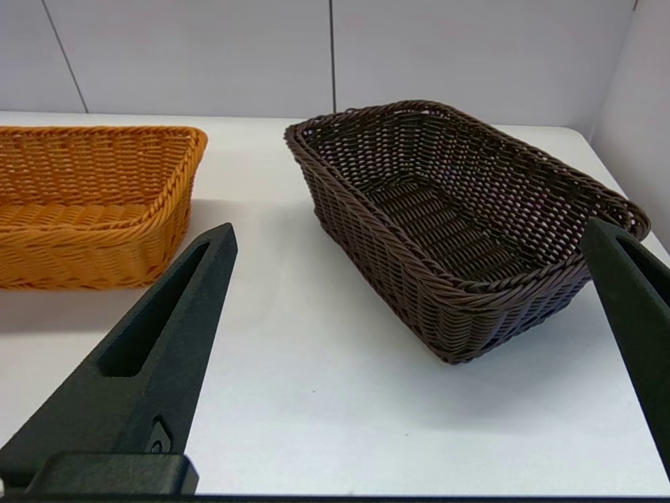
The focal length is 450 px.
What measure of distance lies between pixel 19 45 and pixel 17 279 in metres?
0.455

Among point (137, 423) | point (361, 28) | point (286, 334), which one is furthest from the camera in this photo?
point (361, 28)

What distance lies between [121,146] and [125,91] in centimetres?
25.9

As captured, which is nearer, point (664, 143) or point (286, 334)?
point (286, 334)

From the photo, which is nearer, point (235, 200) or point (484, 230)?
point (484, 230)

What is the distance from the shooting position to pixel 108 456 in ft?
0.208

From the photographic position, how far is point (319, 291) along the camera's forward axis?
0.389 m

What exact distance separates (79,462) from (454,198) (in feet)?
1.471

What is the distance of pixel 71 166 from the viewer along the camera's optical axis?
49.7 cm

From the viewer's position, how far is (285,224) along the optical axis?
0.469 m

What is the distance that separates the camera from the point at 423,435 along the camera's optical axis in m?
0.281

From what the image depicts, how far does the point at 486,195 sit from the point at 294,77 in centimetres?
34.6

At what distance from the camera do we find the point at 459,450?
0.272 m

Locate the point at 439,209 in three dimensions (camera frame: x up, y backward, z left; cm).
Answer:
(4.4, -46.5, -11.0)

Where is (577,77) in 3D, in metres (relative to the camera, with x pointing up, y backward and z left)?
(0.234, -0.580, -0.326)

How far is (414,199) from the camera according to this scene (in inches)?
18.90

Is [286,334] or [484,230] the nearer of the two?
[286,334]

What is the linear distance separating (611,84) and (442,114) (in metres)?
0.288

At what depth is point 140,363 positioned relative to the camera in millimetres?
90

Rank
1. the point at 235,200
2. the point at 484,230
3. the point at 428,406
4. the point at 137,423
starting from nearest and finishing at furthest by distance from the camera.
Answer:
the point at 137,423
the point at 428,406
the point at 484,230
the point at 235,200

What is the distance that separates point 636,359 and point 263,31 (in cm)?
62.3

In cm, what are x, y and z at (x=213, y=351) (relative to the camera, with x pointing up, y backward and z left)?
(-7.4, -34.3, 9.0)

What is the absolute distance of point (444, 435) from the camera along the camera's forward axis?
0.917 feet
